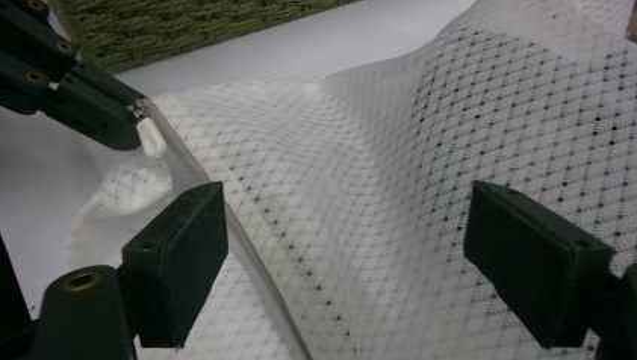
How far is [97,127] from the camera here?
0.492 feet

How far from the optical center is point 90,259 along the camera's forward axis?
0.157 metres

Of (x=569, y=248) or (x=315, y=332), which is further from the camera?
(x=315, y=332)

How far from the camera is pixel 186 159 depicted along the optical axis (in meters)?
0.155

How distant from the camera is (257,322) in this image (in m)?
0.157

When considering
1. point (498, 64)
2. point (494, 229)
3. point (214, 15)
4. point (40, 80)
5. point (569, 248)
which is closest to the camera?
point (569, 248)

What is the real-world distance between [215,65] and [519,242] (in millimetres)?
246

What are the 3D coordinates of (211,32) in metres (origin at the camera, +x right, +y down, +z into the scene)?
(-0.086, -0.118, 0.261)

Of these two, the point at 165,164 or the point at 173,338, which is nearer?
the point at 173,338

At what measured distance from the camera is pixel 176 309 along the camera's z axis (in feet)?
0.227

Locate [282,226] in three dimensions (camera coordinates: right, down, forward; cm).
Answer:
(-1.7, 2.2, 15.5)

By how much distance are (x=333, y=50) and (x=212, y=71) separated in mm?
106

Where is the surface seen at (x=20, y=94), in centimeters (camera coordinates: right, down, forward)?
(-12.1, -3.5, 13.3)

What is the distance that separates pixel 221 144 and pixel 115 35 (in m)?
0.135

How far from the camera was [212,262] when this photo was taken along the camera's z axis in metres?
0.090

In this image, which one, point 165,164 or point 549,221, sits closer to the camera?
point 549,221

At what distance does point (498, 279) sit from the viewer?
0.273ft

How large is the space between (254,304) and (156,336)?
96 mm

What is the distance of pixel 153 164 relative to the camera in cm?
15.9

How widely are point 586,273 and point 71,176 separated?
0.232m

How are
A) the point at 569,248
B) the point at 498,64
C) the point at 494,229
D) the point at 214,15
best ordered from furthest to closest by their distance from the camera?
the point at 214,15
the point at 498,64
the point at 494,229
the point at 569,248

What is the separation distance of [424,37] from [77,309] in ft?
1.124

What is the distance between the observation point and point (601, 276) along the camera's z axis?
0.061m
